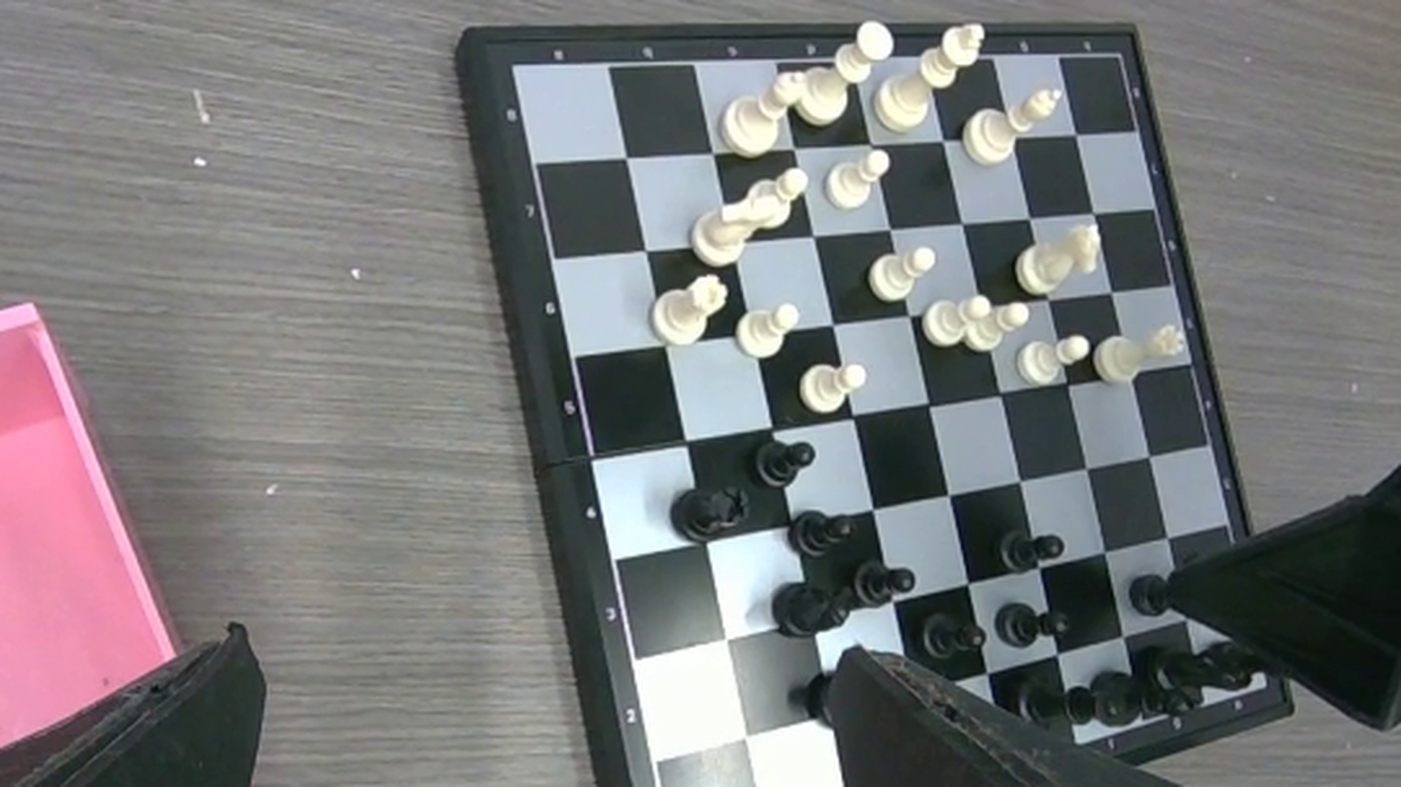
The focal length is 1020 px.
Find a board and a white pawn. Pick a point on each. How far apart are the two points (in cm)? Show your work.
Board: pixel (604, 154), depth: about 32.7 cm
White pawn: pixel (827, 86), depth: about 34.4 cm
Offset across the image: about 8.2 cm
Depth offset = 34.4 - 32.7 = 1.7 cm
Distance = sqrt(offset across the image^2 + depth offset^2) = sqrt(8.2^2 + 1.7^2) = 8.4 cm
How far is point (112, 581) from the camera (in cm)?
28.3
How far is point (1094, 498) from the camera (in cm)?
37.1
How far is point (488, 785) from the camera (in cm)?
31.0
